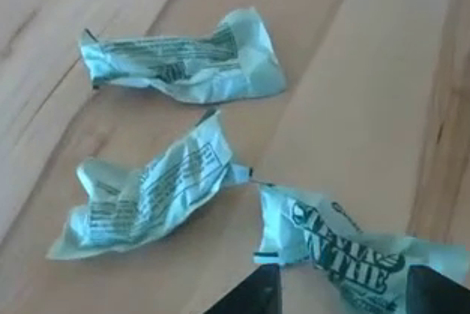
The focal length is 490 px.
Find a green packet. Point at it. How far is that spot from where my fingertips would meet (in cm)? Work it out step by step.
Where the fingertips would meet: pixel (346, 286), depth ≈ 11.0 cm
Green packet: pixel (218, 68), depth ≈ 14.4 cm
Ahead = object depth − fingertip depth = 14.4 − 11.0 = 3.4 cm
Right of the fingertips ≈ -3.5 cm
Down from the fingertips ≈ -5.8 cm
Total distance = √(ahead² + right² + down²) = √(3.4² + (-3.5)² + (-5.8)²) = 7.6 cm
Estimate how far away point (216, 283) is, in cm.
12.1
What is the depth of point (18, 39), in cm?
15.5
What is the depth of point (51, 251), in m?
0.119
